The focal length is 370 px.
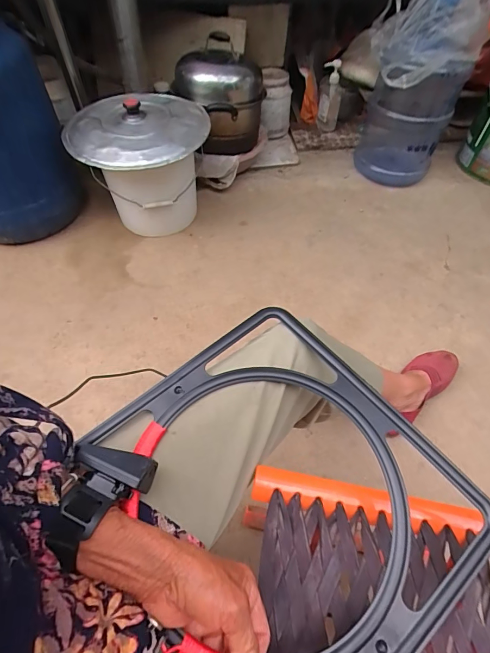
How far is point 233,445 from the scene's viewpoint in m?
0.401

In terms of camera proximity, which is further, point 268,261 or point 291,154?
point 291,154

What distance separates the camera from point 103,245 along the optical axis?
3.497 feet

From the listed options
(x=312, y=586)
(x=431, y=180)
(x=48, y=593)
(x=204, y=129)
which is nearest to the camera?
(x=48, y=593)

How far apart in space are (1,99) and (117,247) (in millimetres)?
422

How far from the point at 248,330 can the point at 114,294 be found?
61.5 centimetres

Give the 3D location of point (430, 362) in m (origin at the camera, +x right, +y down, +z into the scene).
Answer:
(0.397, 0.076, 0.790)

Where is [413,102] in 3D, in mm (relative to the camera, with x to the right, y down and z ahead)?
(463, -616, 1018)

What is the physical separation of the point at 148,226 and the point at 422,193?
0.874m

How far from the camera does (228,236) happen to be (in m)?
1.064

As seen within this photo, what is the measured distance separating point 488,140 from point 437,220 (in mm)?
304

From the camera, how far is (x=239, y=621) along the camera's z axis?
0.274 metres

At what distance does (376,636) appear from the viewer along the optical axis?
298 millimetres

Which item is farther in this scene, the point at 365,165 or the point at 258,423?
the point at 365,165

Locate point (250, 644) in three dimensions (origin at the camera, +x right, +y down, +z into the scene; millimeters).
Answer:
(4, 236, 274)

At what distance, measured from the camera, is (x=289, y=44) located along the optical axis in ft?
4.196

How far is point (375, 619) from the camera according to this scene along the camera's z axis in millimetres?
305

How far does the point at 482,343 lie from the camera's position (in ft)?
2.911

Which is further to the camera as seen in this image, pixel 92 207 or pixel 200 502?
pixel 92 207

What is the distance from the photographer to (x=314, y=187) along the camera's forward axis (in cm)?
119.0

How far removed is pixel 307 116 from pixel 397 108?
41.2 centimetres

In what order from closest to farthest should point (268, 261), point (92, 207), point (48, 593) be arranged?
1. point (48, 593)
2. point (268, 261)
3. point (92, 207)
